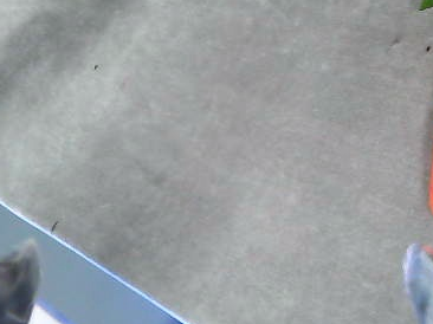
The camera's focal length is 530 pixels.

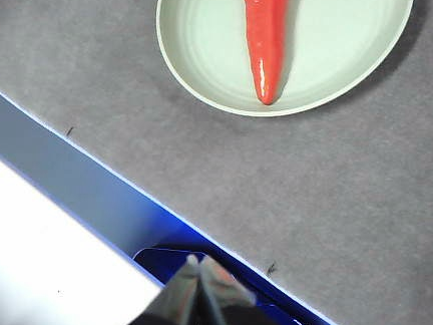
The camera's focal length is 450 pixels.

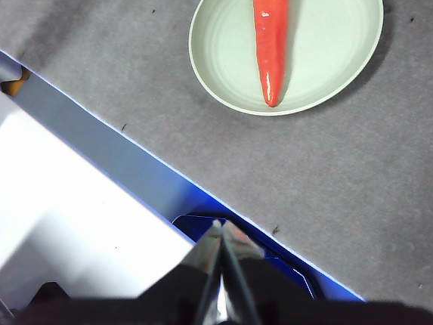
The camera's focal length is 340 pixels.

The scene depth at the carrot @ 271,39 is 35.3 cm.
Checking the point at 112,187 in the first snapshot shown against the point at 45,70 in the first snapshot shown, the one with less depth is the point at 112,187 in the first snapshot shown.
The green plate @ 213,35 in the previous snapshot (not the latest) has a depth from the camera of 39.5 cm.
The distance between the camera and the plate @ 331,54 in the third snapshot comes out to 35.0 cm.
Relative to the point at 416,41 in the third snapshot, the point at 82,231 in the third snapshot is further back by 6.5 cm.
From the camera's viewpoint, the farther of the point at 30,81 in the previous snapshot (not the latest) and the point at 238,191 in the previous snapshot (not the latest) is the point at 30,81 in the previous snapshot (not the latest).
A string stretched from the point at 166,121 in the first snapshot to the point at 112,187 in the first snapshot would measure 7.1 cm.
